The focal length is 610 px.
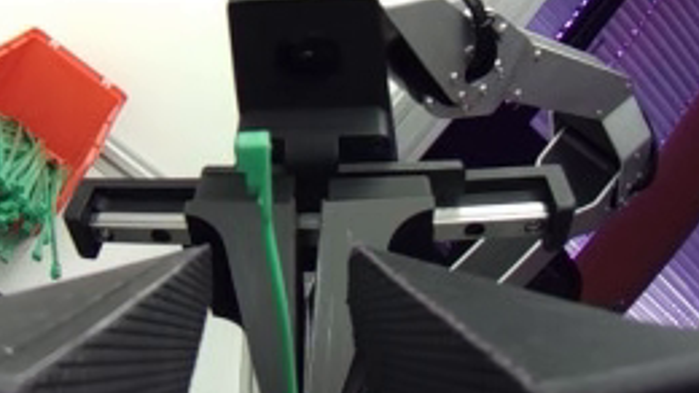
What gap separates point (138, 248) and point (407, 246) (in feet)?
1.894

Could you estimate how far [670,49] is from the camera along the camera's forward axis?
103.83 inches

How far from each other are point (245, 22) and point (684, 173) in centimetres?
243.6

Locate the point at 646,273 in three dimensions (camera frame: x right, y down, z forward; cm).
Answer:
(119.1, 34.2, 224.1)

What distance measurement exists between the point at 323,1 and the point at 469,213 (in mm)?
79

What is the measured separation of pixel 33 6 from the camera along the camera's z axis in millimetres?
716

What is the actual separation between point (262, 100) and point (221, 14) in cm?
62.6

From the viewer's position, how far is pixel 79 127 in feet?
2.103

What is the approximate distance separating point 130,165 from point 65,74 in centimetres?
17.3

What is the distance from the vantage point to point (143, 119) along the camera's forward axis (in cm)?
79.3

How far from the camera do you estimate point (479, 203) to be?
191mm

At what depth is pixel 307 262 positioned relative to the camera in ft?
0.611

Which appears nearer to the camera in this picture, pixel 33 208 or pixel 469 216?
pixel 469 216

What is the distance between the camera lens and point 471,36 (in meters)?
0.281

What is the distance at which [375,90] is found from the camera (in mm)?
181

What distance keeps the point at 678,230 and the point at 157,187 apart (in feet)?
8.031

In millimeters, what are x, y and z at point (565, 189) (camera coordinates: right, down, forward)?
(69, 0, 186)

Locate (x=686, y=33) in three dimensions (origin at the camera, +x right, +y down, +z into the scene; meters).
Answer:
(1.693, -0.724, 2.616)

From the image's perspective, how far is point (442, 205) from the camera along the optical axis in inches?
7.47
